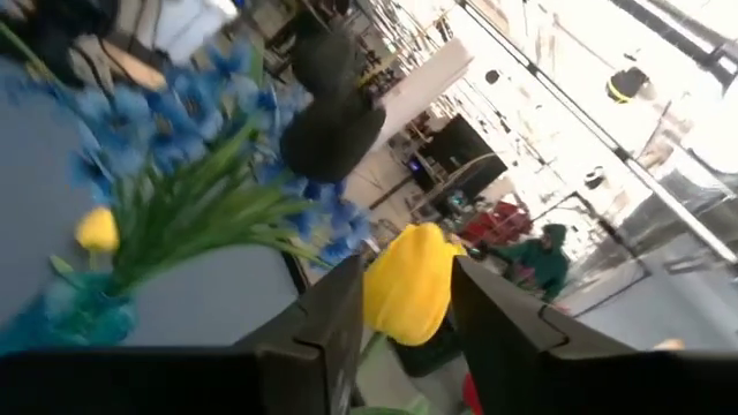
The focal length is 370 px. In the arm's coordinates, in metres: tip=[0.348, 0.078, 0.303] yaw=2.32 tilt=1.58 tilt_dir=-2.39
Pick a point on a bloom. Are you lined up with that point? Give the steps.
Bloom: at (398, 329)
Spot straight below the gripper: below the image
Offset right in the image ≈ 0.017 m
Offset up in the image ≈ 0.006 m
Image right, in the arm's axes = (cos(yaw), sin(yaw)) = (cos(2.32), sin(2.32)) = (-0.681, 0.732)
Image up, in the arm's axes = (-sin(yaw), cos(yaw)) = (-0.732, -0.681)
Move = offset right * image right + offset up * image up = 0.017 * (-0.681, 0.732) + 0.006 * (-0.732, -0.681) = (-0.016, 0.008) m
New position = tip + move = (0.348, 0.078) + (-0.016, 0.008) = (0.332, 0.086) m
Length of the move = sqrt((-0.016)^2 + 0.008^2) = 0.018 m
Lined up (within 0.02 m)? 0.018 < 0.02, so yes
